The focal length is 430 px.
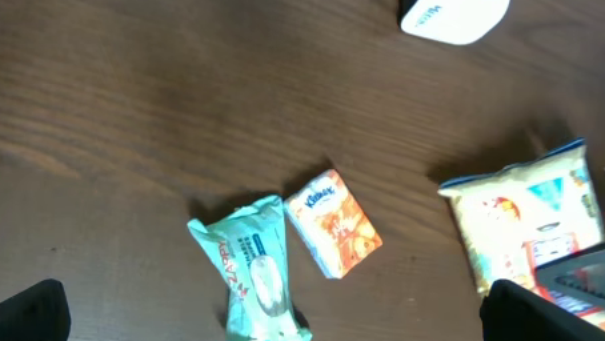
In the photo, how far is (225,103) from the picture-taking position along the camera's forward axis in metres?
0.36

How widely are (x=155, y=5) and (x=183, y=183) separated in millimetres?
154

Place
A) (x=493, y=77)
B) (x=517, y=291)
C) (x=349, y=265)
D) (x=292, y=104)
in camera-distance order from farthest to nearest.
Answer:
(x=493, y=77)
(x=292, y=104)
(x=349, y=265)
(x=517, y=291)

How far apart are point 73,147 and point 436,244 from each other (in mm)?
323

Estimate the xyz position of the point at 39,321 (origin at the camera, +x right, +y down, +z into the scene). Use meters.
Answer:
(-0.053, 0.031, 0.084)

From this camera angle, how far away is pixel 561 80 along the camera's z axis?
0.50 metres

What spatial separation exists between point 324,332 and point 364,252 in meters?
0.07

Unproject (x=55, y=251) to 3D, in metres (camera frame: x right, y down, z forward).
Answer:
(-0.180, 0.059, 0.303)

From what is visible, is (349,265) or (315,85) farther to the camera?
(315,85)

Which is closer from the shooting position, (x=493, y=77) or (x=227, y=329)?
(x=227, y=329)

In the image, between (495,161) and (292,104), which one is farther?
(495,161)

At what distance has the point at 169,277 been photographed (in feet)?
1.08

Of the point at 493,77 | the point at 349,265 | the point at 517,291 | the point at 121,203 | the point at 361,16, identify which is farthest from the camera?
the point at 493,77

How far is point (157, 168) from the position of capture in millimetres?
336

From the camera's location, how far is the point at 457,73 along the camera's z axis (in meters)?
0.45

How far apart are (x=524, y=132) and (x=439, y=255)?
169 mm

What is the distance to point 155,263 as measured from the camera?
1.069 ft

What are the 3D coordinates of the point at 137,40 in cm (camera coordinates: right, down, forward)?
(-13.7, -10.8, 34.6)

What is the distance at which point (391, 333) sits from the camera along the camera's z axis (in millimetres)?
382

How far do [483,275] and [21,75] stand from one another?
0.42 metres

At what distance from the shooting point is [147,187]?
0.33 m

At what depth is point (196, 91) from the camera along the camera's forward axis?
1.169 feet

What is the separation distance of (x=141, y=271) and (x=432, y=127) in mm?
295
